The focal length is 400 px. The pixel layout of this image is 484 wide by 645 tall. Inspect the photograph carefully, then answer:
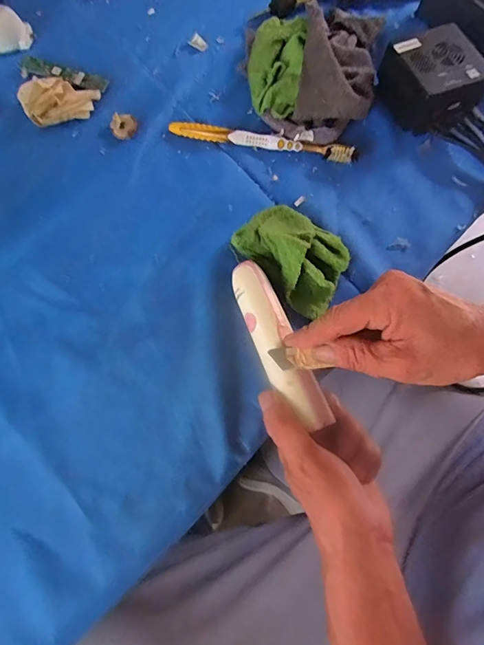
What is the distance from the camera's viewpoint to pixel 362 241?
35.5cm

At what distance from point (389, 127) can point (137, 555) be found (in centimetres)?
43.9

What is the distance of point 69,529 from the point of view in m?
0.287

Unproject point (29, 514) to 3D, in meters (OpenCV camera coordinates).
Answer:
(-0.155, 0.140, 0.290)

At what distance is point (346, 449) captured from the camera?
0.292 metres

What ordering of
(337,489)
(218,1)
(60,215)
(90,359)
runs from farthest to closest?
(218,1), (60,215), (90,359), (337,489)

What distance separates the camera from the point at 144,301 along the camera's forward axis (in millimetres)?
340

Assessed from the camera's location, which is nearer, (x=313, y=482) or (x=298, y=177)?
(x=313, y=482)

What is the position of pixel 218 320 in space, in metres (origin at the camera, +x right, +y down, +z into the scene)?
(-0.020, -0.001, 0.330)

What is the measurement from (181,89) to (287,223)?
0.205m

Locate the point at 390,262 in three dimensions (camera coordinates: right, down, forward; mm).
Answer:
(131, -53, 352)

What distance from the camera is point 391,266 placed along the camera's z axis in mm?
353

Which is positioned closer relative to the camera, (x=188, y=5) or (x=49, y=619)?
(x=49, y=619)

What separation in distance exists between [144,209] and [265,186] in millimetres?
115

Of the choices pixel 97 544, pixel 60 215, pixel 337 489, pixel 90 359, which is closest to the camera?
pixel 337 489

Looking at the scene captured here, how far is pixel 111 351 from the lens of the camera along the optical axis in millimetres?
327

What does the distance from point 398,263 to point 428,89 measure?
0.163 meters

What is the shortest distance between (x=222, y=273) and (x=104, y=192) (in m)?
0.138

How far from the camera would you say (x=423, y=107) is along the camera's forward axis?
377 mm

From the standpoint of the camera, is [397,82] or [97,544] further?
[397,82]

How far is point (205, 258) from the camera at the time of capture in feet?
1.129

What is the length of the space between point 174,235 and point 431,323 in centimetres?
22.1

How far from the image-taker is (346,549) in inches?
9.83
